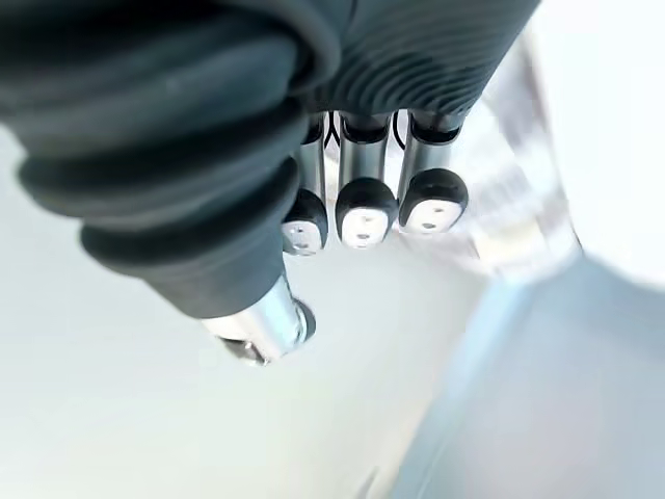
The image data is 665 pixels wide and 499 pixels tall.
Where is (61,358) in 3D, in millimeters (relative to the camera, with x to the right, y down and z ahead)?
(-382, 140, 454)

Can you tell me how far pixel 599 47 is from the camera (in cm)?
22.6

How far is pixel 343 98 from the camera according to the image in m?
0.082

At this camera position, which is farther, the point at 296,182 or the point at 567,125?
the point at 567,125

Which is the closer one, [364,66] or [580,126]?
[364,66]

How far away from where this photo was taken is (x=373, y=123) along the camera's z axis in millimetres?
116

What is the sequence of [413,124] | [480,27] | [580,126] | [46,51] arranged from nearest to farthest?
[46,51], [480,27], [413,124], [580,126]

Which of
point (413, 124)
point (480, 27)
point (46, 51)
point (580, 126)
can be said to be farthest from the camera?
point (580, 126)

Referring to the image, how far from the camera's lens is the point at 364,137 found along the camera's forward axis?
0.400 feet

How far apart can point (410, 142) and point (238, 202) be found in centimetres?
8.5

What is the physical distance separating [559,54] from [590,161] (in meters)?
0.112

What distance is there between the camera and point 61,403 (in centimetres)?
45.6

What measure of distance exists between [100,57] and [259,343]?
75 mm

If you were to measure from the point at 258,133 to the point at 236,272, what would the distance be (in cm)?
3.1

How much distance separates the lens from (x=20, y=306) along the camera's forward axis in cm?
43.1

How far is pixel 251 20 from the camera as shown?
0.046 m

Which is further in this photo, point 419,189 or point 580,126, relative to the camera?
point 580,126

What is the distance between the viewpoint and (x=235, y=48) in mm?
45

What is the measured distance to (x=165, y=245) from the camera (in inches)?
2.32

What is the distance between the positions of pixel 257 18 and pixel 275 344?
0.082m

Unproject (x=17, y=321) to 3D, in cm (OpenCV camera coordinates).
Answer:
(-42.6, 8.3, 43.0)

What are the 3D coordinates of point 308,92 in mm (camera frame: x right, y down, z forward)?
(-4, -42, 77)

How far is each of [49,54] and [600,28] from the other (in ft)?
1.056
